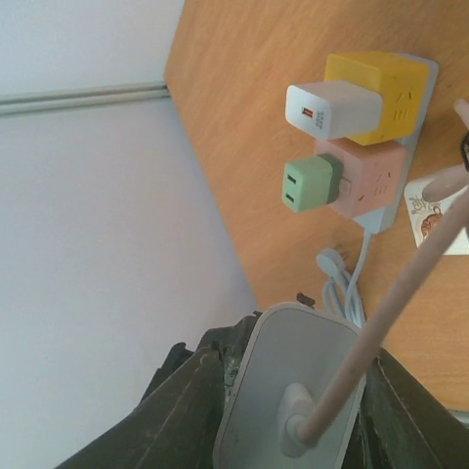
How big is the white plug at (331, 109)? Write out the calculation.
Actual size: about 7.0 cm
Edge pixels: (285, 115), (381, 104)
Apparent size = sqrt((381 - 285)^2 + (115 - 104)^2) = 97 px
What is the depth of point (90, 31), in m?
0.62
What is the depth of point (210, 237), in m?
0.81
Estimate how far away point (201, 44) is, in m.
0.64
